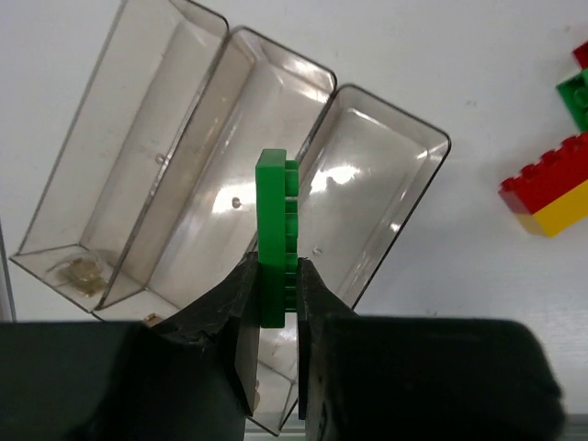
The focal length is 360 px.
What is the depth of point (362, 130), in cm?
27.8
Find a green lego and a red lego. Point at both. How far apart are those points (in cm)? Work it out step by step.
Green lego: pixel (277, 174), depth ≈ 11.7 cm
Red lego: pixel (544, 181), depth ≈ 23.1 cm
Offset across the image ≈ 16.8 cm
Depth offset = 23.1 − 11.7 = 11.4 cm
Distance = √(offset across the image² + depth offset²) = √(16.8² + 11.4²) = 20.3 cm
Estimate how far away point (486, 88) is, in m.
0.26
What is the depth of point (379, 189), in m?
0.28
